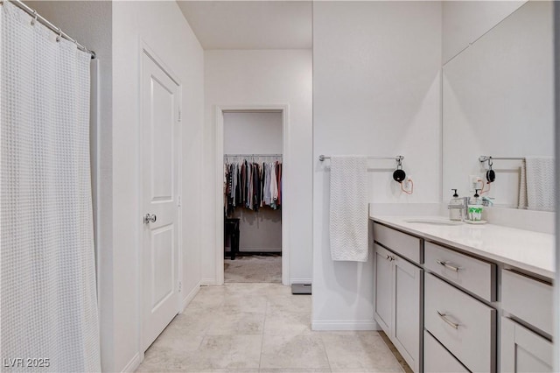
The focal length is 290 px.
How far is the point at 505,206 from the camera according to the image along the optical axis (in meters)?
1.70

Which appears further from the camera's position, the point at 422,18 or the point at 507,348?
the point at 422,18

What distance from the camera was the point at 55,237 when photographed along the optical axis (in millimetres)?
1239

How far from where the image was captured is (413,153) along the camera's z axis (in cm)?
228

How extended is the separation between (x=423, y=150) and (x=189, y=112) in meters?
2.13

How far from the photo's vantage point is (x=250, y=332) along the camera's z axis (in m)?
2.21

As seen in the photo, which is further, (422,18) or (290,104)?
(290,104)

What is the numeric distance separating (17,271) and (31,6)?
4.46 feet

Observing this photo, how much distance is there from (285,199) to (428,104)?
5.50 feet

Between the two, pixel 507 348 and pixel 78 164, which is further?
pixel 78 164

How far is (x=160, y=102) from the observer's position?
219cm

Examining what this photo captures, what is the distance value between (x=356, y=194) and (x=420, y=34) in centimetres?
135

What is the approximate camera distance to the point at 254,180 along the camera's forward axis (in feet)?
15.9

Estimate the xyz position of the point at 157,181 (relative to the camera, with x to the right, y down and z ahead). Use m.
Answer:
(-0.89, -0.04, 2.12)

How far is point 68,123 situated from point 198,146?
1.83m

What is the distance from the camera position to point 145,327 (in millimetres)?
1919

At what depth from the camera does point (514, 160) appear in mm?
1619

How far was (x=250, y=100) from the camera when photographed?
10.9ft

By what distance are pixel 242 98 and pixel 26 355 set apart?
9.18 ft

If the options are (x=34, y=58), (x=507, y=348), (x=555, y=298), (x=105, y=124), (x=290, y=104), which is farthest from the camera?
(x=290, y=104)

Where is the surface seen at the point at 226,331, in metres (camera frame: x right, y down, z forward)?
(-0.41, 1.11, 2.22)

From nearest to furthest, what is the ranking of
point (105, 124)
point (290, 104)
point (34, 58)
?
1. point (34, 58)
2. point (105, 124)
3. point (290, 104)

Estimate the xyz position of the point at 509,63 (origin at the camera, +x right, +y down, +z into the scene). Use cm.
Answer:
(132, -70, 167)
